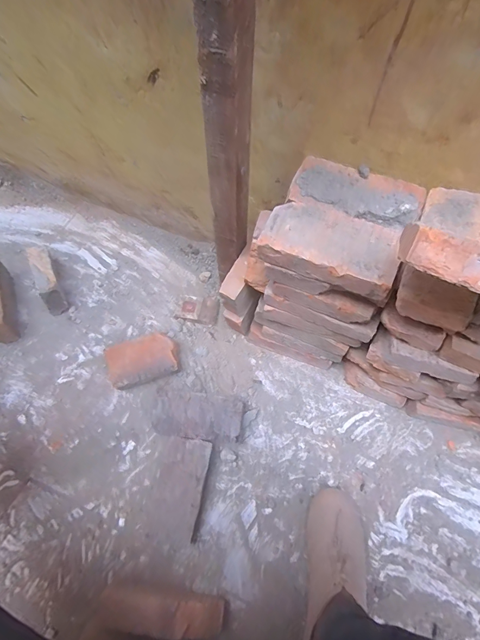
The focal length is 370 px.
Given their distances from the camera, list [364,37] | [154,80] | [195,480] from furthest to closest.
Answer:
[195,480] → [154,80] → [364,37]

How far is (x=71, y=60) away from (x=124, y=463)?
0.738 m

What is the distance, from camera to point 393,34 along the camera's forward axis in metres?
0.399

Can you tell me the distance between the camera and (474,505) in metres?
0.679

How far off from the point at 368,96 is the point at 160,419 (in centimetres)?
62.3

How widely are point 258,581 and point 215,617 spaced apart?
0.284 feet

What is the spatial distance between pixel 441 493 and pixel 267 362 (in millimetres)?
413

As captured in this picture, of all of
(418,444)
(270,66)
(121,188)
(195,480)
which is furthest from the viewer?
(121,188)

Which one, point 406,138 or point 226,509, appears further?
point 226,509

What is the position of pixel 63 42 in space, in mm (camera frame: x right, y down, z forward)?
(-294, -463, 609)

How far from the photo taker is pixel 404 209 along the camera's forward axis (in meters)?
0.499

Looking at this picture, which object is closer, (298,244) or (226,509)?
(298,244)

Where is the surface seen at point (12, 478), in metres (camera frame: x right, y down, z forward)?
(-0.445, 0.311, 0.716)

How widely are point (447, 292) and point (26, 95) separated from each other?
87.5 centimetres

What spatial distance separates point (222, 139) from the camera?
46.0 cm

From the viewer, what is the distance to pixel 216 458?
2.261ft

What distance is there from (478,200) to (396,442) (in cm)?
46.7

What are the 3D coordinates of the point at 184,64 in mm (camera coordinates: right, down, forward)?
(-81, -370, 530)

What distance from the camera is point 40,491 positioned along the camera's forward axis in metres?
0.704

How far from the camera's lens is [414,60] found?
0.411 meters

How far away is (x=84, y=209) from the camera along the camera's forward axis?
1006 millimetres

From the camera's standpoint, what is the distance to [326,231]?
1.646ft

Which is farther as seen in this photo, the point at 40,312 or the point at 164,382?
the point at 40,312
